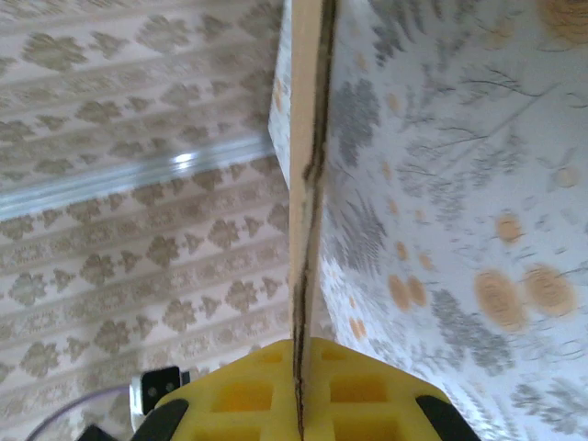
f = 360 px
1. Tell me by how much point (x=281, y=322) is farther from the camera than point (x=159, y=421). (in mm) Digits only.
725
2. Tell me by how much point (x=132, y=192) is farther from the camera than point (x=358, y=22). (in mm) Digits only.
494
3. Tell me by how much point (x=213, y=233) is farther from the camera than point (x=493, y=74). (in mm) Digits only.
611
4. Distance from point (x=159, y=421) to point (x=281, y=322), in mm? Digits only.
750
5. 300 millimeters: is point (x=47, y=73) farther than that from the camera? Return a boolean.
true
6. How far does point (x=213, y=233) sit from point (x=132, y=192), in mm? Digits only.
201
